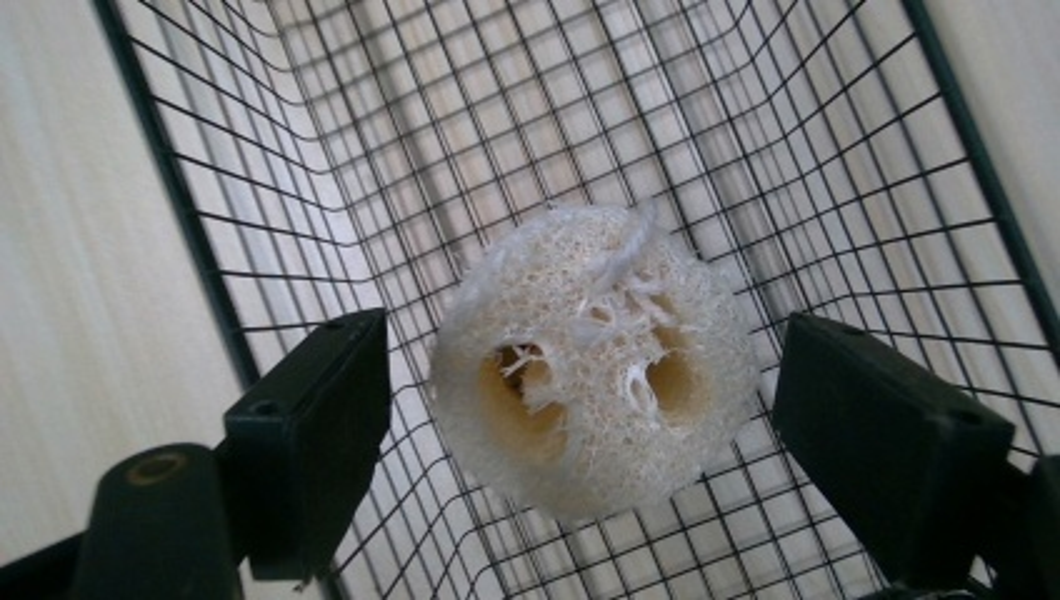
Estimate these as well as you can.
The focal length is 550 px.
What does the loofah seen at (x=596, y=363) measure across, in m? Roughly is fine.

The true width of the loofah seen at (x=596, y=363) is 0.06 m.

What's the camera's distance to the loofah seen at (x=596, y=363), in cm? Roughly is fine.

From where the picture was taken, the loofah seen at (x=596, y=363) is about 10 cm away.

